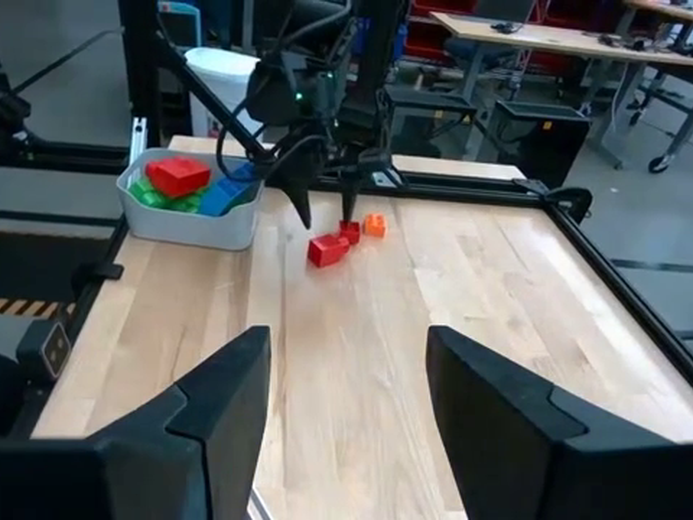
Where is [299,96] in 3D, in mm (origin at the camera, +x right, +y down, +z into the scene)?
(-52, -180, 511)

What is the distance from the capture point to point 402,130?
2586 mm

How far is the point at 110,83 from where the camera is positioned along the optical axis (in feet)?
11.118

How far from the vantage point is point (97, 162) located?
780 mm

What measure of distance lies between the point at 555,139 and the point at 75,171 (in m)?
2.461

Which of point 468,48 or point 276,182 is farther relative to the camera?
point 468,48

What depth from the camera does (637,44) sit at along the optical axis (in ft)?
11.071

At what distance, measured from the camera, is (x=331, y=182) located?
2.778ft

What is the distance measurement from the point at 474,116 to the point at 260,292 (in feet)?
7.397

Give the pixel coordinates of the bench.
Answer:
(474, 332)

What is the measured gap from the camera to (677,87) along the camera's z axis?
401.1 centimetres

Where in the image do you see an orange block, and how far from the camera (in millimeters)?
[374,224], 741 millimeters

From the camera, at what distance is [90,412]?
0.424 m

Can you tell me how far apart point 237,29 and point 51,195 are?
1.358m

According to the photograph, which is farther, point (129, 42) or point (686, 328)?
point (686, 328)

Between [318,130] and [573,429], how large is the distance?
513mm

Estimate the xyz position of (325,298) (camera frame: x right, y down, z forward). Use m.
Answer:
(-0.029, 0.050, 0.613)

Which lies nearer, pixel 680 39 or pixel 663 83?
pixel 680 39

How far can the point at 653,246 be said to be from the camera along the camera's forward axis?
2647 mm
